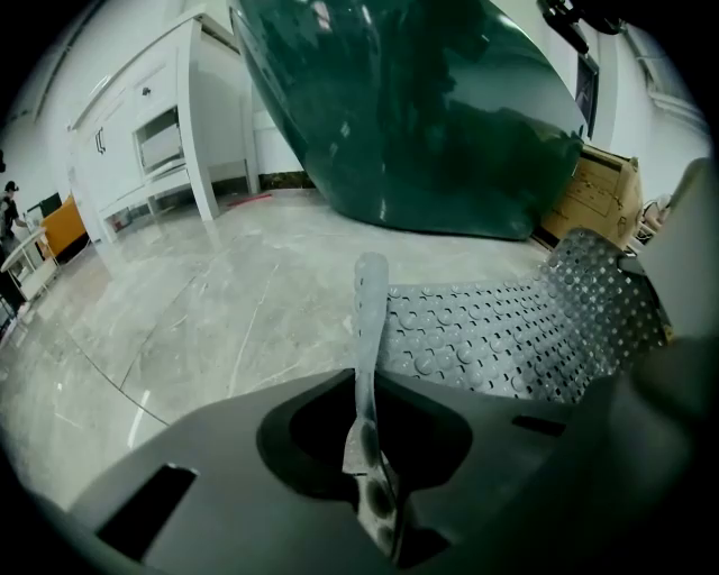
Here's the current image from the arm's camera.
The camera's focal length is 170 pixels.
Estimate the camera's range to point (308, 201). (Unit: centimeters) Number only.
59.5
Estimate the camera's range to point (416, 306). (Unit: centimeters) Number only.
22.0
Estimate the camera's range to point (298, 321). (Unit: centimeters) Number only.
19.4
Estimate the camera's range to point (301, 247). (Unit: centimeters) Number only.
32.8
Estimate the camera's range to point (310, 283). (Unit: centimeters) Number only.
24.8
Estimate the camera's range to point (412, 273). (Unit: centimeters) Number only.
28.4
